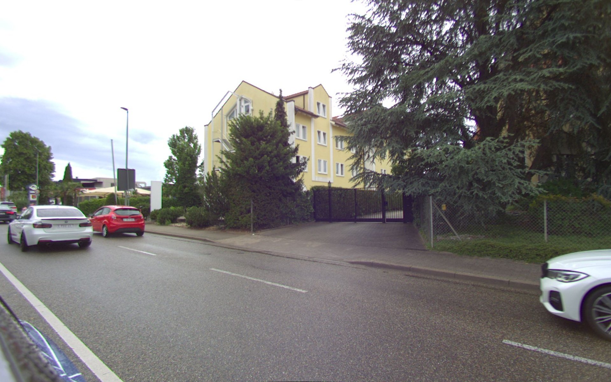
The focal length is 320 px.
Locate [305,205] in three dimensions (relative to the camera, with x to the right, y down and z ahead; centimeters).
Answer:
(29, 88, 1831)

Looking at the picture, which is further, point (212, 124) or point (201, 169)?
point (201, 169)

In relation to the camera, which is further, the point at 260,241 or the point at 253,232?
the point at 253,232

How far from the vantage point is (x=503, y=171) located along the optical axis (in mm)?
8497

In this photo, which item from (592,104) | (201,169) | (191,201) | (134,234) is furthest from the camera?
(201,169)

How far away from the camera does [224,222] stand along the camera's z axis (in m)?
16.9

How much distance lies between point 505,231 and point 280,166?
33.0ft

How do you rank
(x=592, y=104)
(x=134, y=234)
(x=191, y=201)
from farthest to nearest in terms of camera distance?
(x=191, y=201) → (x=134, y=234) → (x=592, y=104)

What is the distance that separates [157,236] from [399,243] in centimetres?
1184

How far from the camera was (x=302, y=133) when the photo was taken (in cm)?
3301

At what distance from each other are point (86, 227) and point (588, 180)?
51.3 ft

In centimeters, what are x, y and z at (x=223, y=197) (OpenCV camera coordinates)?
(-392, 38, 1607)

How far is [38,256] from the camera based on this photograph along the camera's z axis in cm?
907

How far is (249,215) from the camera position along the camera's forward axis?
591 inches

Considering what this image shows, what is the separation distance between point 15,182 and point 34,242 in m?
84.5

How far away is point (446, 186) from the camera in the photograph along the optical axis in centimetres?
1059

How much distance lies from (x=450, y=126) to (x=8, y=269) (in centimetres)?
1200

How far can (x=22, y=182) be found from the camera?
71344 millimetres

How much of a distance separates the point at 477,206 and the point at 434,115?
330 cm

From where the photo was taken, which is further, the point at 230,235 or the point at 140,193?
the point at 140,193

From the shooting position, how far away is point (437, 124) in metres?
9.91

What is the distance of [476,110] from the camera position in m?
8.82

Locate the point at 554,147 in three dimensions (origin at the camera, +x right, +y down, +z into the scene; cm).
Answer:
(874, -142, 1095)
